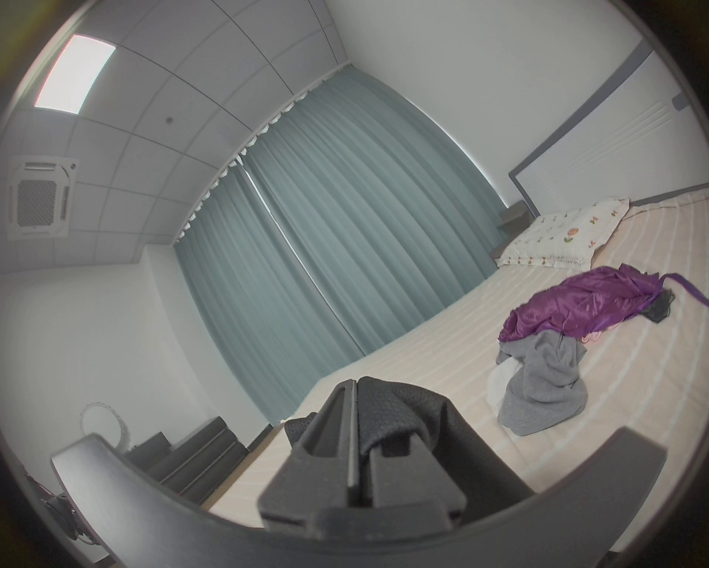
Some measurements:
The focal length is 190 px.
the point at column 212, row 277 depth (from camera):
197 cm
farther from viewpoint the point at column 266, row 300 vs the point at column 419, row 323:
The point at column 266, row 300
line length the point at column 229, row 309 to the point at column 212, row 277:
46 cm
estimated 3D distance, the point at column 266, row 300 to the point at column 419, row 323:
144 cm
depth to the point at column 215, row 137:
139 cm
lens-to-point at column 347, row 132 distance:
147 cm
